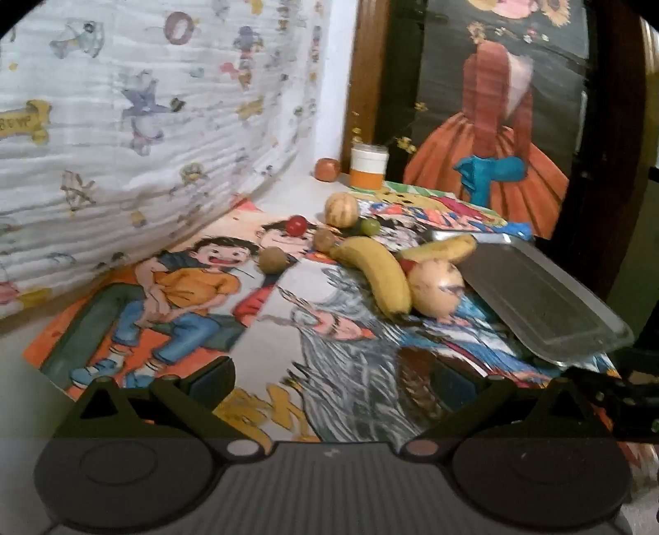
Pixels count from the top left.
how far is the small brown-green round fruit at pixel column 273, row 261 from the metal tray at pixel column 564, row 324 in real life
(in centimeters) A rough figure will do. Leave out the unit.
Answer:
33
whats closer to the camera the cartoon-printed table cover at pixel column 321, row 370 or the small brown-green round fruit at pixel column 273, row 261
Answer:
cartoon-printed table cover
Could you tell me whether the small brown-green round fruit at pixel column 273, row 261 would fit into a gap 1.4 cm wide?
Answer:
No
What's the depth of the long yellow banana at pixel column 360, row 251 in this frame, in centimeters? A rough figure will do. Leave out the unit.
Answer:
29
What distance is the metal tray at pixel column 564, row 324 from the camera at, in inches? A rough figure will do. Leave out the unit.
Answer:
11
